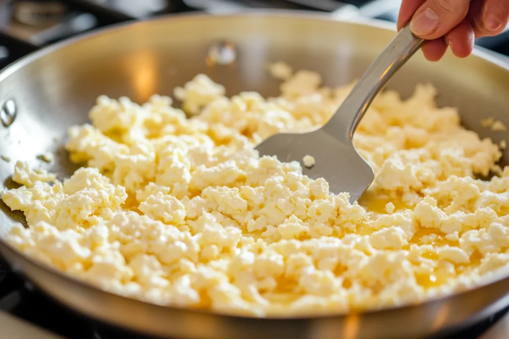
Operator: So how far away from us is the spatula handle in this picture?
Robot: The z-distance from the camera to the spatula handle is 48.1 centimeters.
